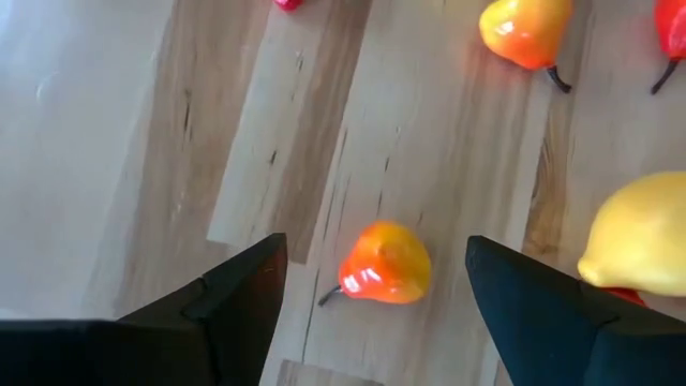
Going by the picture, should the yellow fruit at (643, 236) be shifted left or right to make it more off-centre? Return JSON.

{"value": "right"}

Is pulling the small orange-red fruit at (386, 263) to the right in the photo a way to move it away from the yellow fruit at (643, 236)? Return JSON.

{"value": "no"}

